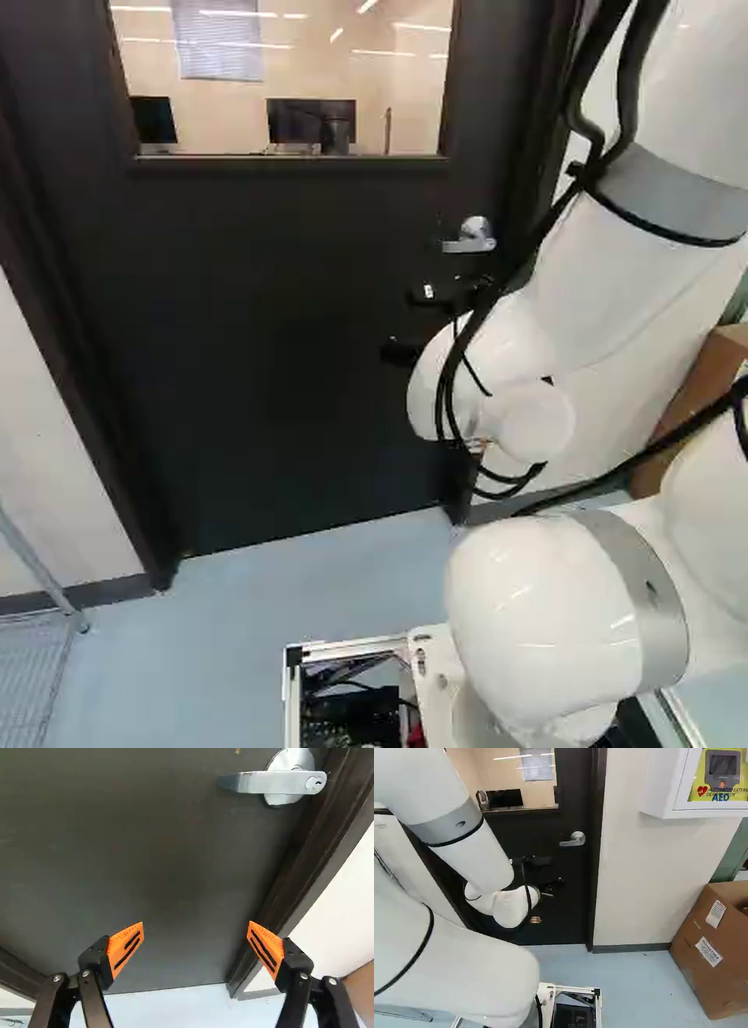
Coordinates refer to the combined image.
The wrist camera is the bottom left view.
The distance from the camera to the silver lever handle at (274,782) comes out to 17.8 cm.
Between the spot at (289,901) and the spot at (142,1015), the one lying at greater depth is the spot at (142,1015).
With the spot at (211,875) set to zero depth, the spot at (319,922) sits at 7.5 cm.
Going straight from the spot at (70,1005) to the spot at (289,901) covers 40.2 cm.
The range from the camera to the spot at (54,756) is 18.8 cm.
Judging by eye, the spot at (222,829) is 27.6 cm from the camera.
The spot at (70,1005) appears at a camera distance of 10.1 cm.
